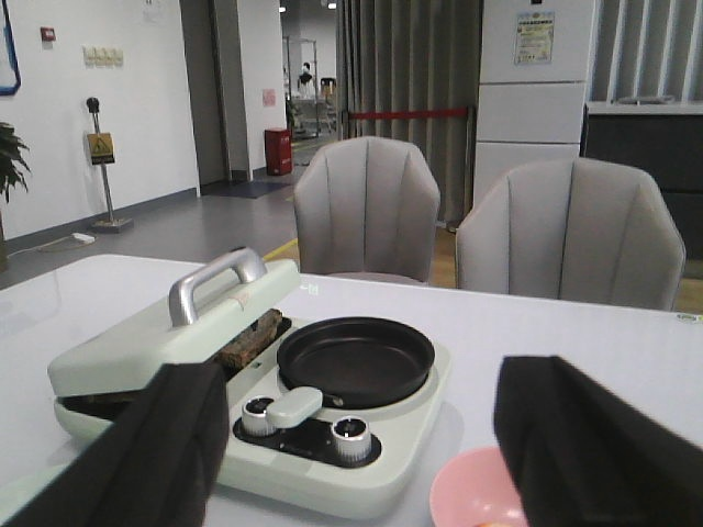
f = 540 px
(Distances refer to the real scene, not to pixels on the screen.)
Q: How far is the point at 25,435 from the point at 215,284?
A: 24.7 centimetres.
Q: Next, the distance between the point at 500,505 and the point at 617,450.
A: 39.7 centimetres.
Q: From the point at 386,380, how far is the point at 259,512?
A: 16.7 centimetres.
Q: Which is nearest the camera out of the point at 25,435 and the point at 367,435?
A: The point at 367,435.
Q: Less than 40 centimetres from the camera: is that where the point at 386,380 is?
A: Nope.
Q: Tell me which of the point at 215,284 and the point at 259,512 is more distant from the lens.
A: The point at 215,284.
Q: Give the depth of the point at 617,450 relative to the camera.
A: 7.5 centimetres.
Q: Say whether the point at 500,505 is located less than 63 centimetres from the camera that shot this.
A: Yep.
